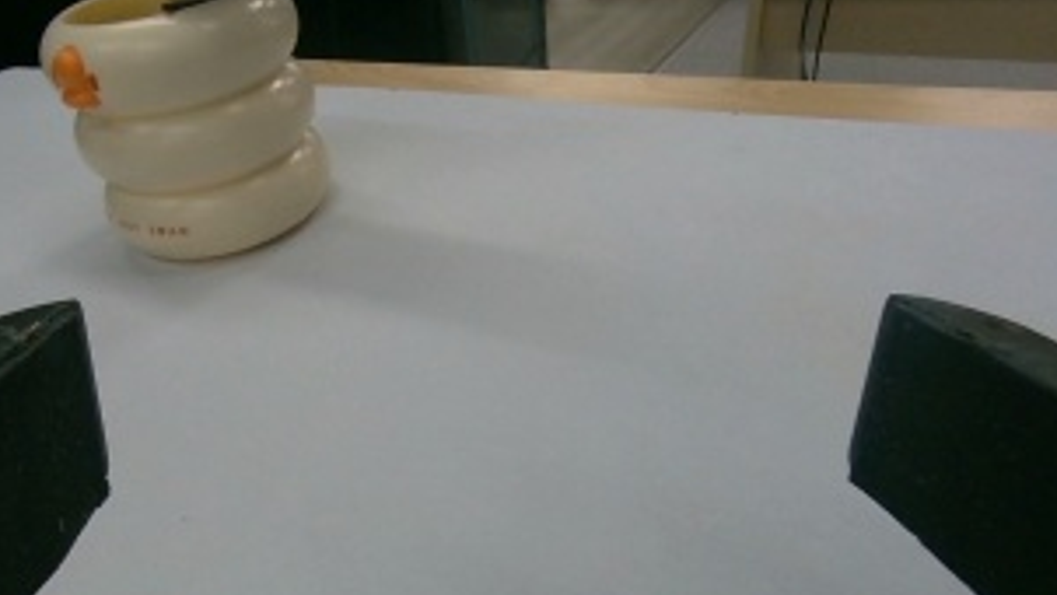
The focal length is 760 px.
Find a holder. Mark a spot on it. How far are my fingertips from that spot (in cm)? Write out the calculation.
Where the fingertips would meet: at (483, 383), depth ≈ 11.2 cm
Holder: at (190, 117), depth ≈ 29.1 cm
Forward = object depth - fingertip depth = 29.1 - 11.2 = 17.9 cm
Right of the fingertips ≈ -9.8 cm
Down from the fingertips ≈ -9.2 cm
Distance = sqrt(forward^2 + right^2 + down^2) = sqrt(17.9^2 + (-9.8)^2 + (-9.2)^2) = 22.4 cm
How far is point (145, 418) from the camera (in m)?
0.252
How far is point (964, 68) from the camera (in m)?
1.202
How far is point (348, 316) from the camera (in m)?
0.282
